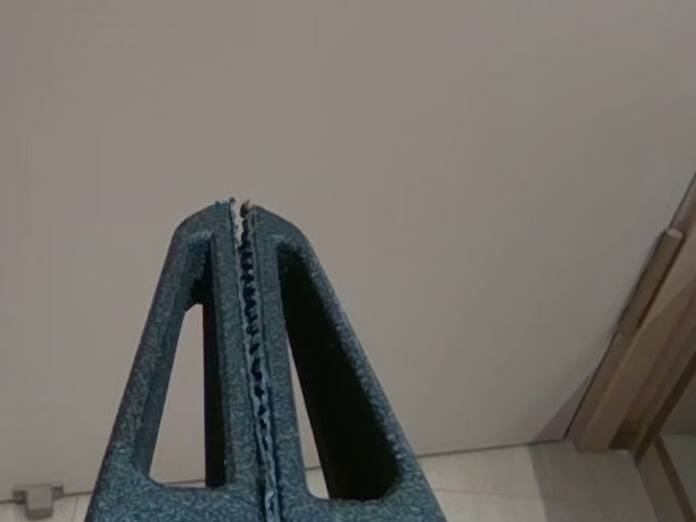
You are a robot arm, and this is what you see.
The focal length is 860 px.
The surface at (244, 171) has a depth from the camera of 0.634 meters.
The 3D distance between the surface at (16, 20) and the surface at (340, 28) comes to 0.214 meters.
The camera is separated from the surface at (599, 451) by 0.990 meters.
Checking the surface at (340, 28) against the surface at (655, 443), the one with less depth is the surface at (340, 28).
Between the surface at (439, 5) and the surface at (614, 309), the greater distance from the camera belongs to the surface at (614, 309).
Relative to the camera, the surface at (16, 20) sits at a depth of 0.508 meters.
